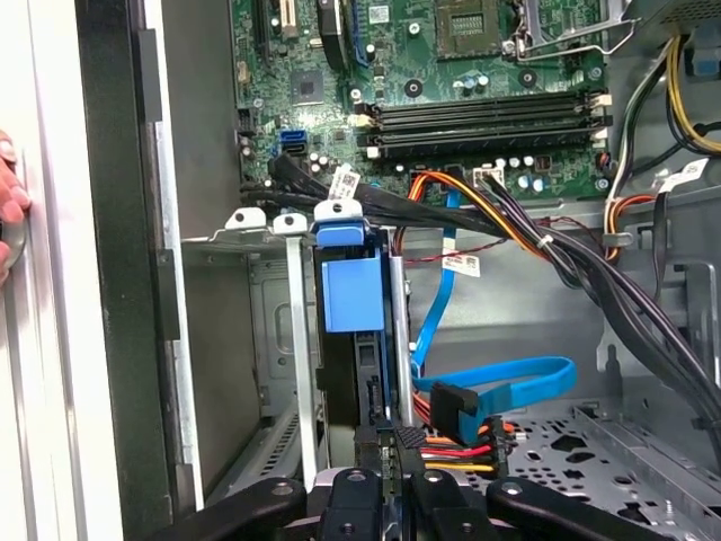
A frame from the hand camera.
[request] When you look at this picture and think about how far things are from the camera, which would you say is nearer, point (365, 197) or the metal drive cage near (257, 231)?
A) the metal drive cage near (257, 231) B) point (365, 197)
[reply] A
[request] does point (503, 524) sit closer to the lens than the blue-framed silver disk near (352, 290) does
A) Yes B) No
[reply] A
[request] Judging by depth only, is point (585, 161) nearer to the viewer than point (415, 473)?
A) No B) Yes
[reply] A
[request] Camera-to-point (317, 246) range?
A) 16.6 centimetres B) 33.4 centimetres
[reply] A
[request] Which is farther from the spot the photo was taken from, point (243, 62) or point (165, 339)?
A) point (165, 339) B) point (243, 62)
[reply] B
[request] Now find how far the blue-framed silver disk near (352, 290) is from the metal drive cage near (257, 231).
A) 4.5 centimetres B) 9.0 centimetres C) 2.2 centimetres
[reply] A
